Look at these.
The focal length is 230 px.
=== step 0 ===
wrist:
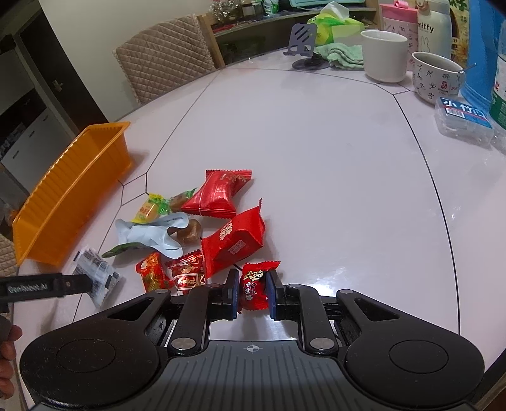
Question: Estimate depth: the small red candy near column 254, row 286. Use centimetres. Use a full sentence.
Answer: The distance from the camera to the small red candy near column 254, row 286 is 13.0 centimetres.

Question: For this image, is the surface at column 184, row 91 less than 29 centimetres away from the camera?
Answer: no

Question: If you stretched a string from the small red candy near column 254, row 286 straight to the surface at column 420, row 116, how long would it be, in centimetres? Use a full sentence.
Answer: As the crow flies, the small red candy near column 254, row 286 to the surface at column 420, row 116 is 31.4 centimetres.

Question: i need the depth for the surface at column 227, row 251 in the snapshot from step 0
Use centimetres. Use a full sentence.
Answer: The camera is separated from the surface at column 227, row 251 in the snapshot from step 0 by 18.0 centimetres.

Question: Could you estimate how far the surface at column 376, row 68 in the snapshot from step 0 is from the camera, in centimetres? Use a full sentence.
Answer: The range from the camera to the surface at column 376, row 68 in the snapshot from step 0 is 29.5 centimetres.

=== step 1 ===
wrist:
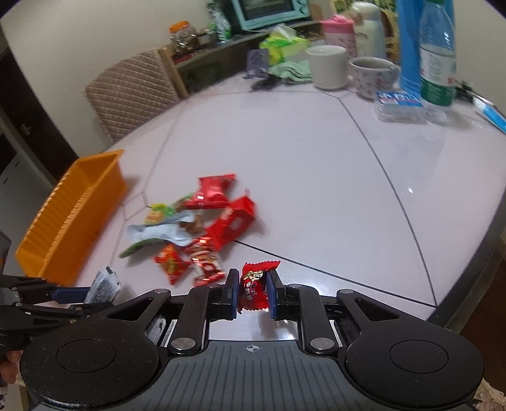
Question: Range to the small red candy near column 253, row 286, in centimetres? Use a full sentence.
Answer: The small red candy near column 253, row 286 sits 12.9 centimetres from the camera.

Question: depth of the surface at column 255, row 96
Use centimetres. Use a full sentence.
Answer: The distance from the camera to the surface at column 255, row 96 is 48.7 centimetres.

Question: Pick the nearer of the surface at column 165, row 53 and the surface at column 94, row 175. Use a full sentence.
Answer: Looking at the surface at column 165, row 53 and the surface at column 94, row 175, what sits nearer the lens is the surface at column 94, row 175.

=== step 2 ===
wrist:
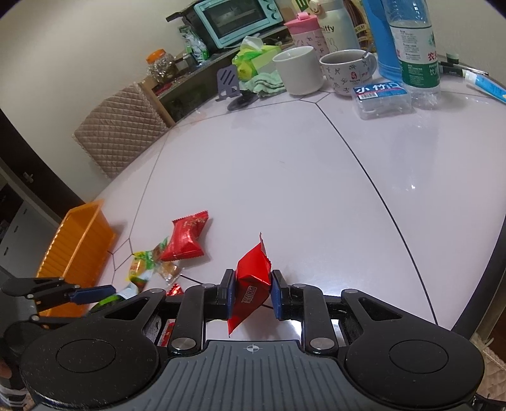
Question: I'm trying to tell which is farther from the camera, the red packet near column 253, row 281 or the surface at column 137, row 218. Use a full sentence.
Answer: Of the red packet near column 253, row 281 and the surface at column 137, row 218, the one with the larger depth is the surface at column 137, row 218.

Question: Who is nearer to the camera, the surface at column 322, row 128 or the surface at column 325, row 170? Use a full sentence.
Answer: Of the surface at column 322, row 128 and the surface at column 325, row 170, the shallower in depth is the surface at column 325, row 170.

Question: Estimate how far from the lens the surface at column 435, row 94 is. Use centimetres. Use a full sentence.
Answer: From the look of it, the surface at column 435, row 94 is 23.3 centimetres from the camera.

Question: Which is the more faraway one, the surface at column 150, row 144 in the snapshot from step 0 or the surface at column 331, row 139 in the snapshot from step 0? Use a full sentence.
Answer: Of the surface at column 150, row 144 in the snapshot from step 0 and the surface at column 331, row 139 in the snapshot from step 0, the one with the larger depth is the surface at column 150, row 144 in the snapshot from step 0.

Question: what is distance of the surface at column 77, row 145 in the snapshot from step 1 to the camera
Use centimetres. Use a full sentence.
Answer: From where the picture was taken, the surface at column 77, row 145 in the snapshot from step 1 is about 114.4 centimetres away.

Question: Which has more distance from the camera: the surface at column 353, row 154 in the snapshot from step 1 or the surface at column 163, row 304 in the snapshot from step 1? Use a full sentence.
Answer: Between the surface at column 163, row 304 in the snapshot from step 1 and the surface at column 353, row 154 in the snapshot from step 1, the object deeper in the scene is the surface at column 353, row 154 in the snapshot from step 1.

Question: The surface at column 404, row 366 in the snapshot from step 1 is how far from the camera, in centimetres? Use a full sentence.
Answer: The surface at column 404, row 366 in the snapshot from step 1 has a depth from the camera of 4.1 centimetres.

